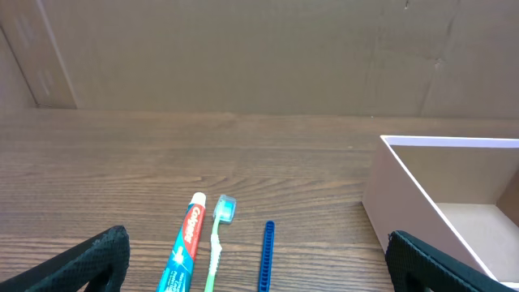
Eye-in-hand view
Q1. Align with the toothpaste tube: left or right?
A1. left

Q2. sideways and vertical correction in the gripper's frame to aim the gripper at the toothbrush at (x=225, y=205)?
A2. left: 43mm; down: 141mm

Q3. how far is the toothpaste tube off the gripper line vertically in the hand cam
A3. down: 147mm

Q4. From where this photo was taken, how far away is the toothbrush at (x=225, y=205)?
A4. 333mm

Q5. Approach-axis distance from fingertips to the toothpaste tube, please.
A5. 93mm

